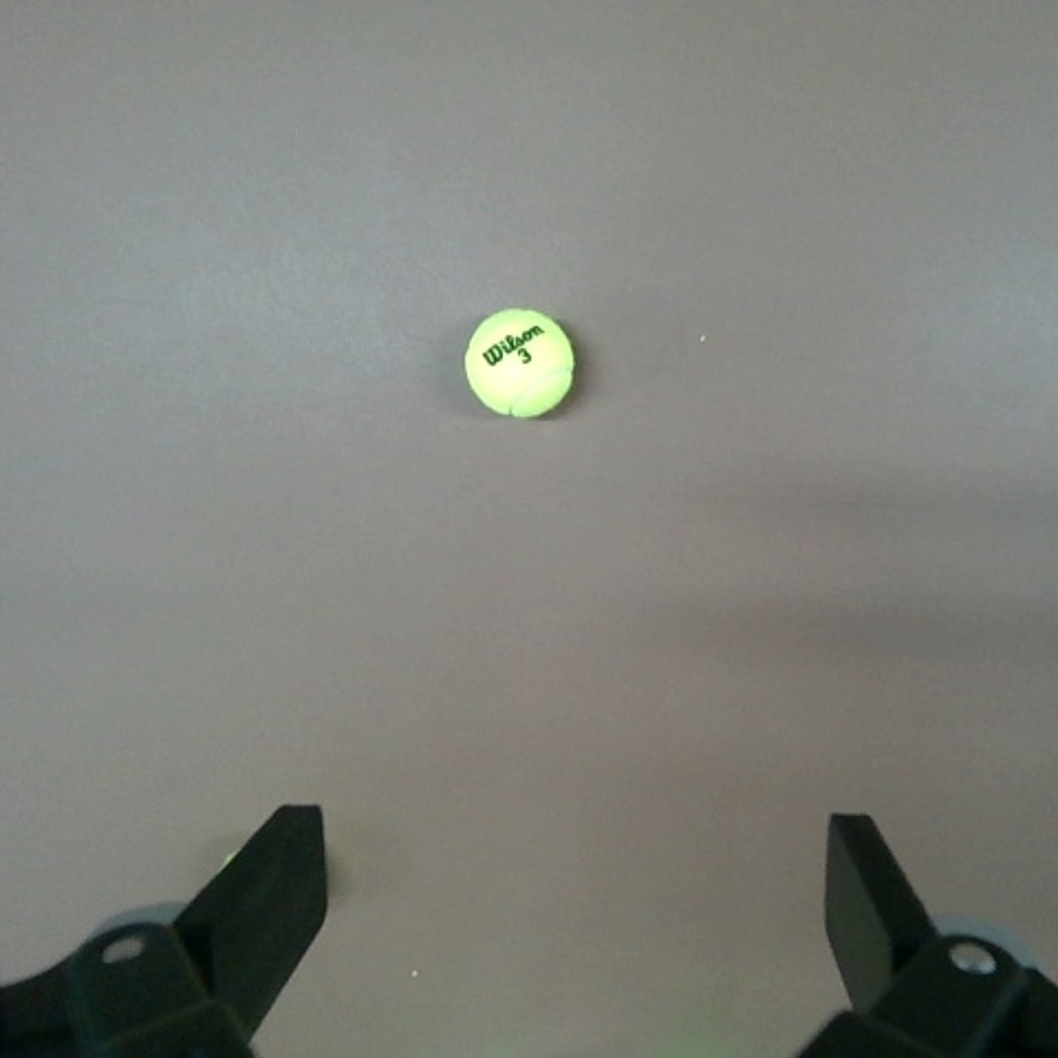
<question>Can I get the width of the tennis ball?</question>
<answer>6.7 centimetres</answer>
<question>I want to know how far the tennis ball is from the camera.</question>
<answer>52.3 centimetres</answer>
